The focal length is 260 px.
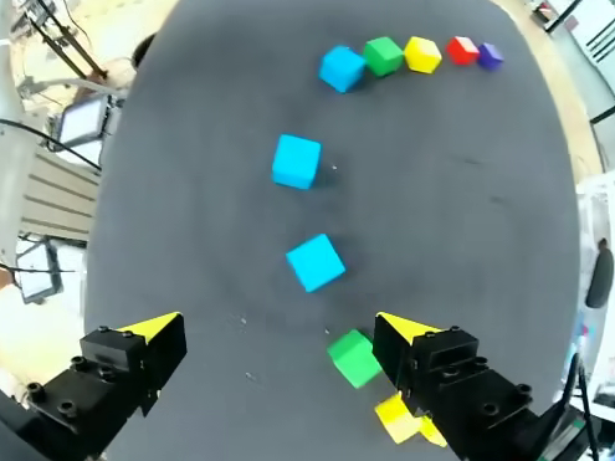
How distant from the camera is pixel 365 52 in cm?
22.2

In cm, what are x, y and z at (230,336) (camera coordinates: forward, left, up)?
(19.3, 6.1, -8.6)

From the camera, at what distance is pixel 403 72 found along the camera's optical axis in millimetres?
239

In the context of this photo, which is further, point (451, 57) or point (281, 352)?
point (451, 57)

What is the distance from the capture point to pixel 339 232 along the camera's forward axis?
0.21 m

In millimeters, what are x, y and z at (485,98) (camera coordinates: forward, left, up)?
(250, -234, 166)

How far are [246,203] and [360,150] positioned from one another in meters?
0.11

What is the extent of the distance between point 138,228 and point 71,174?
414 mm

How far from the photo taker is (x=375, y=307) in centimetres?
20.6

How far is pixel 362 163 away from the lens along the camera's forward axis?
0.22 meters

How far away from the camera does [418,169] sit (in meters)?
0.23

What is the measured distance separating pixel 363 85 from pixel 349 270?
180 millimetres

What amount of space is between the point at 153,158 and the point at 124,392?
20.9cm

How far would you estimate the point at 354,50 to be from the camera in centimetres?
23.7

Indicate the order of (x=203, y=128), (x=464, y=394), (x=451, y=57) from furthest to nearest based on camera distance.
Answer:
(x=451, y=57) > (x=203, y=128) > (x=464, y=394)

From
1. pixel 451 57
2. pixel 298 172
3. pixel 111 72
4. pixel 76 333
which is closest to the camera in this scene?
pixel 298 172

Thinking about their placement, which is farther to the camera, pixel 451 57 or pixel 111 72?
pixel 111 72

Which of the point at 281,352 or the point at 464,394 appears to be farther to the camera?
the point at 281,352

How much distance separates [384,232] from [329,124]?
10.6cm

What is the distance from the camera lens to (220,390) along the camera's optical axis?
18.6 cm

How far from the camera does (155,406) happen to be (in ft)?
0.58

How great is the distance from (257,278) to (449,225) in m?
0.18

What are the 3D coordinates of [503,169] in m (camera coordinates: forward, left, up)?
(0.239, -0.232, 0.069)
